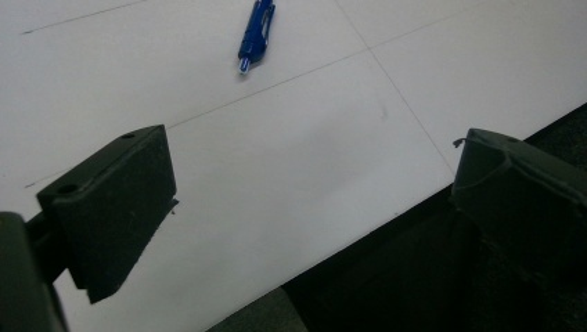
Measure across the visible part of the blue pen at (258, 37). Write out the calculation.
Real size ≈ 1.4 cm
Edges: (246, 33), (267, 40)
Size in pixels = sqrt((267 - 246)^2 + (40 - 33)^2) = 22 px
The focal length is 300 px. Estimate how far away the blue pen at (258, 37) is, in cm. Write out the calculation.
Depth = focal length * real size / size in pixels = 300 * 1.4 / 22 = 19.1 cm
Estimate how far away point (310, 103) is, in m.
0.193
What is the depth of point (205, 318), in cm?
14.6
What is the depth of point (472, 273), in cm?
17.6
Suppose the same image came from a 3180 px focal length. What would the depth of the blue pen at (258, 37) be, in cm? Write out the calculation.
Depth = focal length * real size / size in pixels = 3180 * 1.4 / 22 = 202.4 cm
